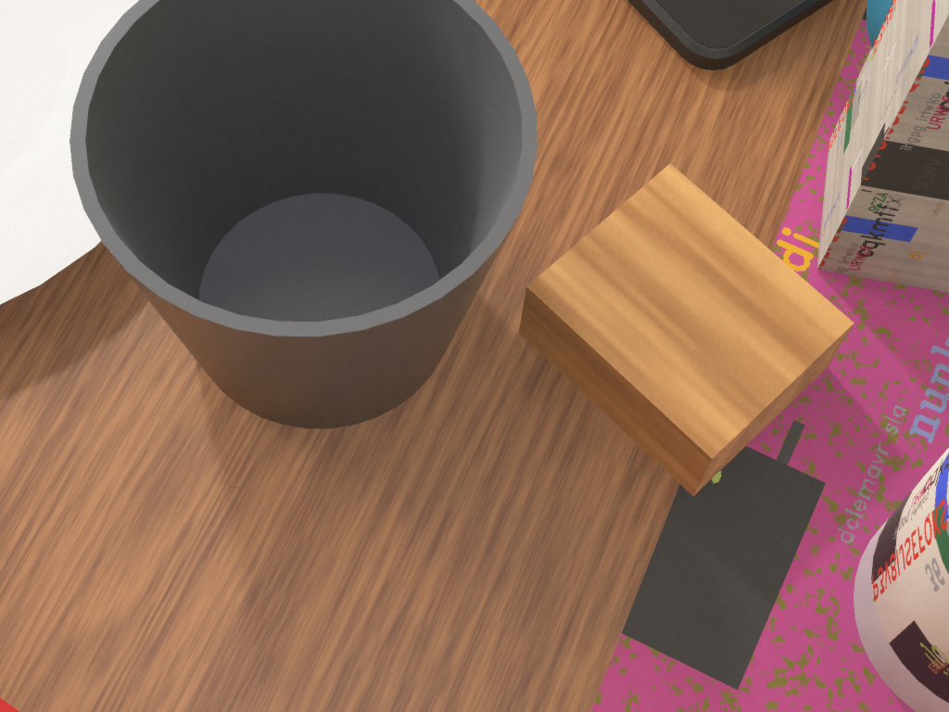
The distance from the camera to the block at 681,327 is 35.5cm.
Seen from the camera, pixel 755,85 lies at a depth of 41.2cm.
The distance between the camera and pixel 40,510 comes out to 35.6cm.
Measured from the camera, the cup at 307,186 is 38.6cm away.
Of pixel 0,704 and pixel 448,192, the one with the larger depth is pixel 448,192.
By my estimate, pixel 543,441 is 36.8cm from the camera.
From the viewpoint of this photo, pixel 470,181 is 34.9cm away.
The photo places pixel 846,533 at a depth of 36.2cm.
